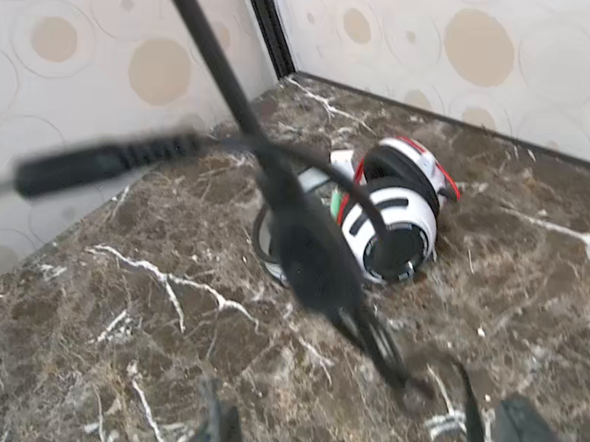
Operator: how far is it the surface at <309, 379> to the surface at <36, 19>
Give it in m. No need to be exact. Format: JSON
Robot: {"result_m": 0.58}
Operator: Check whether the distance from the camera to the surface at <477, 157> exceeds 1.4 metres. Format: JSON
Robot: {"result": false}
Operator: Not the pixel distance, the real one: how far is the surface at <113, 438> from the surface at <477, 157> in m? No need to be exact. Format: JSON
Robot: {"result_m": 0.48}
Operator: What depth would a depth sensor at the camera report for the surface at <83, 313> in m? No need to be exact. Format: JSON
Robot: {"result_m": 0.64}
Operator: Is the surface at <36, 19> farther from the camera than the surface at <27, 403>? Format: JSON
Robot: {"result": true}
Operator: quick check: the surface at <113, 438> or the surface at <20, 142> closer to cam? Format: JSON
Robot: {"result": "surface at <113, 438>"}
Operator: Please give distance of the surface at <27, 403> from the surface at <20, 142>. Give it in m. No need to be exact. Format: JSON
Robot: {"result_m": 0.35}
